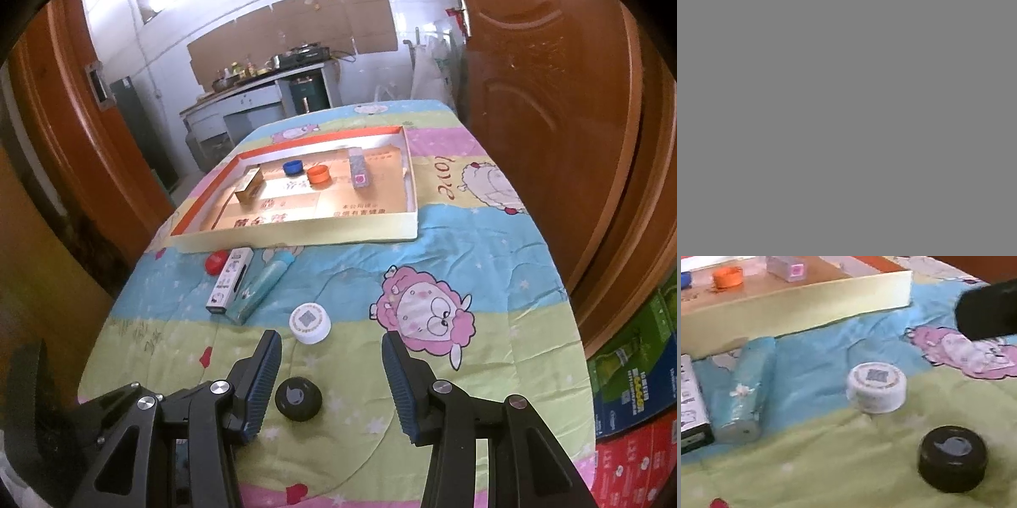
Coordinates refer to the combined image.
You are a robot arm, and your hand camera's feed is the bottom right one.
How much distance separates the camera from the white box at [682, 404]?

Close to 167 millimeters.

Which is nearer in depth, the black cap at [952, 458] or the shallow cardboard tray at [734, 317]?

The black cap, it seems.

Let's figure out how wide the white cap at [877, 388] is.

30 millimeters

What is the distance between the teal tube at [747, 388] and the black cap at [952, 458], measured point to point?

About 106 millimeters, straight-line.

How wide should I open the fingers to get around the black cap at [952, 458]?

About 29 millimeters, judging by the image.

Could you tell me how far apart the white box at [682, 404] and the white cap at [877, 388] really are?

About 100 millimeters apart.

